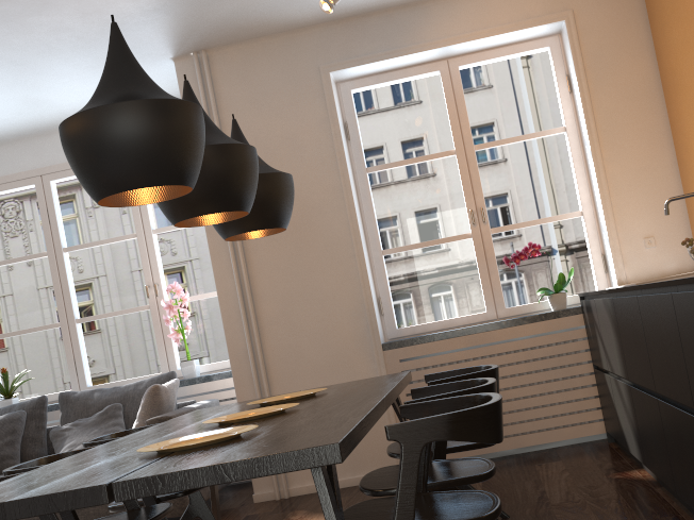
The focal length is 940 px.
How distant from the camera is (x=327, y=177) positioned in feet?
18.9

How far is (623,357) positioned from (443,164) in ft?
174

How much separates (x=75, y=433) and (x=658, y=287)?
3994mm

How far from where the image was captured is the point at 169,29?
17.7 feet

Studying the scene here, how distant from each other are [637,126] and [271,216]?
8.52 feet

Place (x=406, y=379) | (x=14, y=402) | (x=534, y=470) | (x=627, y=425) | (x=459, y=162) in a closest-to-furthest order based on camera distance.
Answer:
(x=406, y=379)
(x=627, y=425)
(x=534, y=470)
(x=459, y=162)
(x=14, y=402)

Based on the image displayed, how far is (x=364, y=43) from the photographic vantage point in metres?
5.76

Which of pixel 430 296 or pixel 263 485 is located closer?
pixel 263 485

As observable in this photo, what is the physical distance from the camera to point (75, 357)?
688cm

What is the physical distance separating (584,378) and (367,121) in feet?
175

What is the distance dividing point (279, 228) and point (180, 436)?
1.19 metres

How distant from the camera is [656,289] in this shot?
131 inches

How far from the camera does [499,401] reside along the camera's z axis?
245 centimetres

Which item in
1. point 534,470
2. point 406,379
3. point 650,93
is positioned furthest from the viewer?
point 650,93

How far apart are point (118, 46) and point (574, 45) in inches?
139

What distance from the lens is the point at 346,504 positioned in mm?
5058

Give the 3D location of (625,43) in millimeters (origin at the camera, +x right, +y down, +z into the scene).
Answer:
(1634, -1272, 5557)

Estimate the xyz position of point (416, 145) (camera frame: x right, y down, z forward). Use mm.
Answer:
(4228, -6943, 57301)

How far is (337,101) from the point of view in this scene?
593cm

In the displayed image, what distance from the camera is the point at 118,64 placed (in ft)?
8.91

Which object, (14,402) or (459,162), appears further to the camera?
(14,402)

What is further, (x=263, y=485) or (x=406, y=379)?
(x=263, y=485)

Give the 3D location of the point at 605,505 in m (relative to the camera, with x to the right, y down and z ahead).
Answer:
(1.08, 1.03, 3.89)
